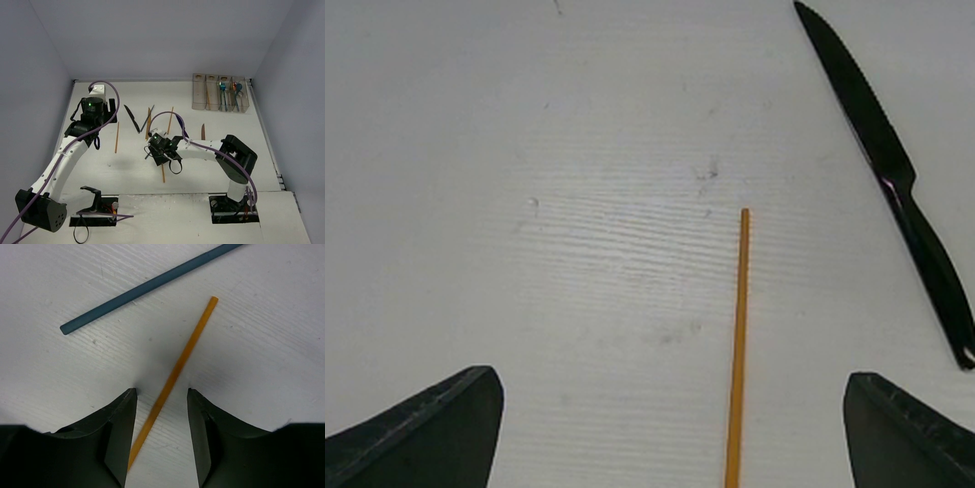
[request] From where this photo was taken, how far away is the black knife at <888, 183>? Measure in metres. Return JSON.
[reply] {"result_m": 0.370}
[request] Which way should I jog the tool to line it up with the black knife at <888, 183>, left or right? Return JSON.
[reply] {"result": "right"}
